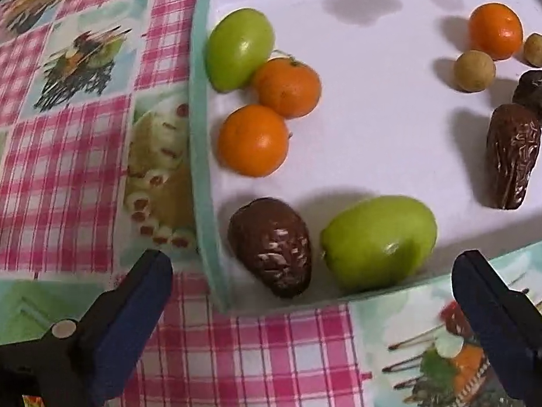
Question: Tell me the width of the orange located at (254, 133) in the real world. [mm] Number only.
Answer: 34

